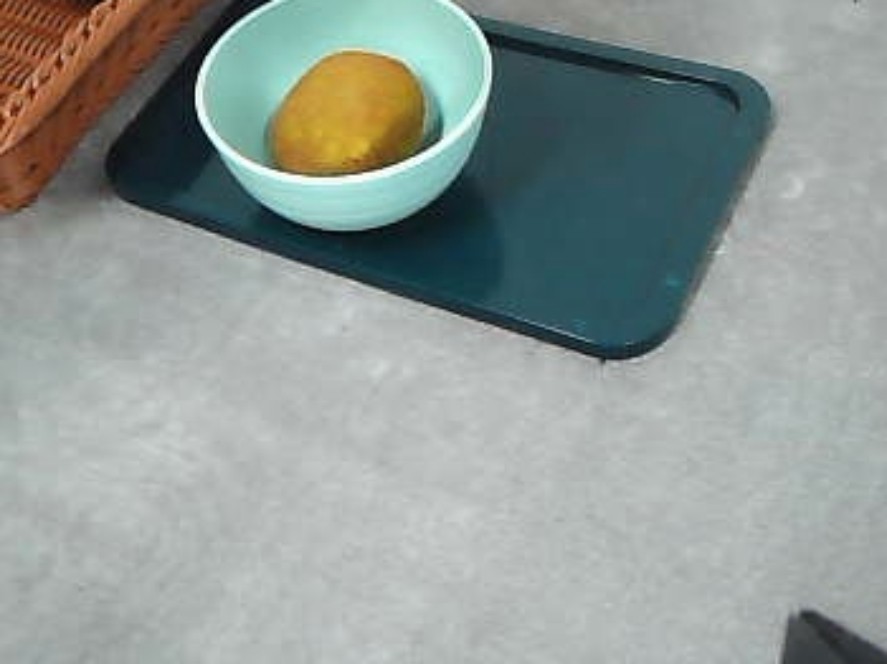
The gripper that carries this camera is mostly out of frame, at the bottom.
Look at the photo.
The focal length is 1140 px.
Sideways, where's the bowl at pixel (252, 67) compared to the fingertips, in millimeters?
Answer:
48 mm to the left.
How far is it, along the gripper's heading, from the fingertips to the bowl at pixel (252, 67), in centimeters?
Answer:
Approximately 40.1 cm.
